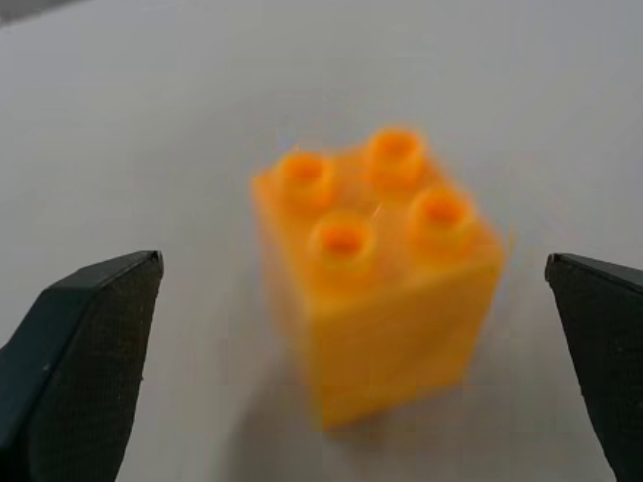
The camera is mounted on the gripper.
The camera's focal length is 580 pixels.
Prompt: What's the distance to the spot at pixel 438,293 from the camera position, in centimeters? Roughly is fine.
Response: roughly 9 cm

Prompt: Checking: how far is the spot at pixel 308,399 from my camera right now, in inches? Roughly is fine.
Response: roughly 4 in

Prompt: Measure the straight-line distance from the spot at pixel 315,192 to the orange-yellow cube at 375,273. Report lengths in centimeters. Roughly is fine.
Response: roughly 2 cm

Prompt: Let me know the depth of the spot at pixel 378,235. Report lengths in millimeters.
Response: roughly 96 mm

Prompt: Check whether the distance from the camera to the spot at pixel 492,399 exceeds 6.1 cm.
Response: yes

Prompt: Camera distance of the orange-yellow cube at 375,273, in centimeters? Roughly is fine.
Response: roughly 9 cm

